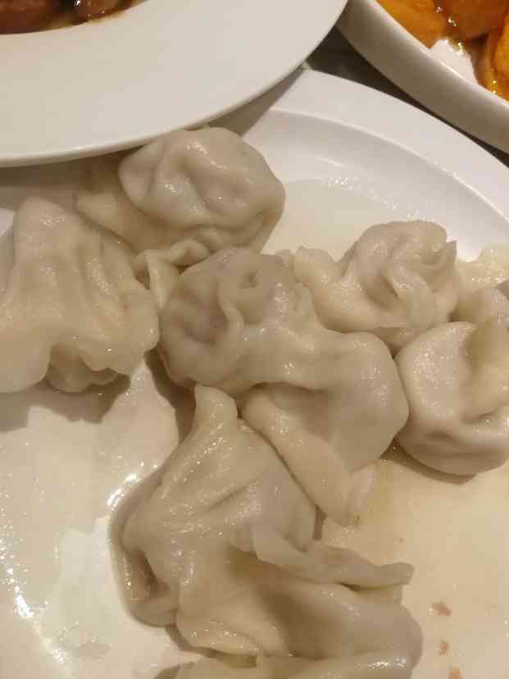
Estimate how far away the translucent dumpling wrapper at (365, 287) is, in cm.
21.9
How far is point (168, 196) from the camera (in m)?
0.193
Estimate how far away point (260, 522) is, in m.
0.151
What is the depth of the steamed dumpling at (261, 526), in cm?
16.8
